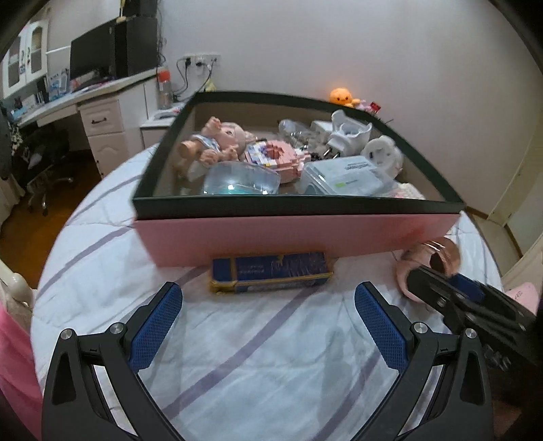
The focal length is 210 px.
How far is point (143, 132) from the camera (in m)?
0.94
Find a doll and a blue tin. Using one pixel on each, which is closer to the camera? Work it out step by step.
Doll: pixel (217, 144), depth ≈ 18.3 cm
Blue tin: pixel (271, 271), depth ≈ 12.6 cm
Comparison: 12.6 < 18.3
Answer: blue tin
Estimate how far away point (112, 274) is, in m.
0.12
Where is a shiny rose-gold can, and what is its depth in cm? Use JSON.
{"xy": [430, 262], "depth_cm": 13.7}
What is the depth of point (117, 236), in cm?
13.7
